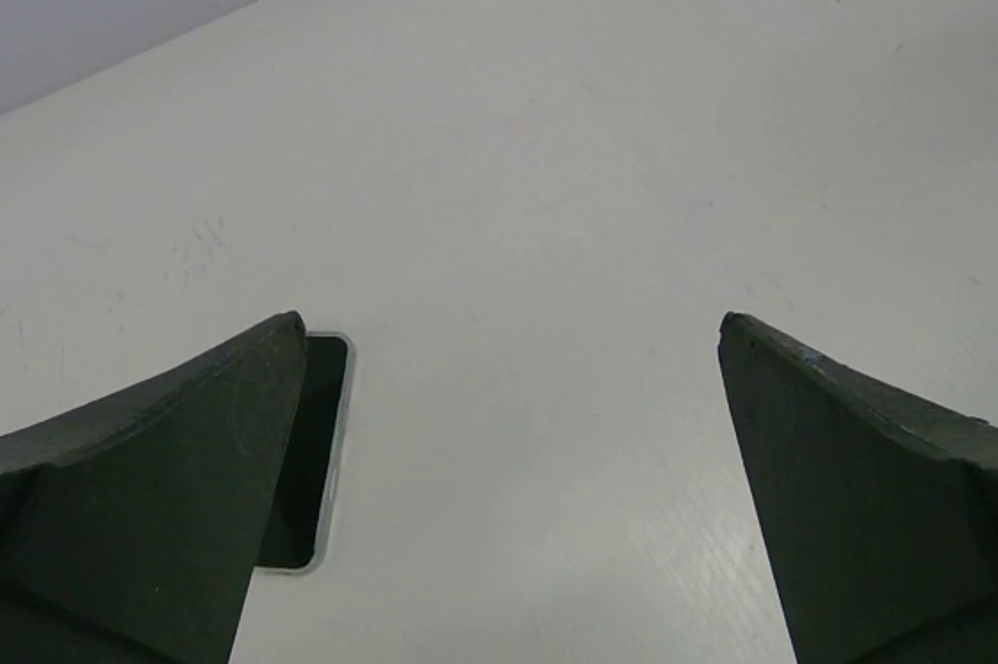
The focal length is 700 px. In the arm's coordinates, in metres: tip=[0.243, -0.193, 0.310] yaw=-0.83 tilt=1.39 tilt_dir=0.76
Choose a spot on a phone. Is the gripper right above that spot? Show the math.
Phone: pixel (310, 451)
Spot straight below the gripper: (588, 522)
Gap right in the image ≈ -0.173 m
Gap up in the image ≈ 0.044 m
Image right, in the arm's axes = (cos(yaw), sin(yaw)) = (cos(-0.83), sin(-0.83)) = (0.675, -0.738)
Image up, in the arm's axes = (-sin(yaw), cos(yaw)) = (0.738, 0.675)
Move = gap right × image right + gap up × image up = -0.173 × (0.675, -0.738) + 0.044 × (0.738, 0.675) = (-0.084, 0.157) m
Goal = tip + move = (0.243, -0.193) + (-0.084, 0.157) = (0.159, -0.036) m
Distance to move = √((-0.084)² + 0.157²) = 0.178 m
Lined up (within 0.02 m)? 0.178 ≥ 0.02, so no
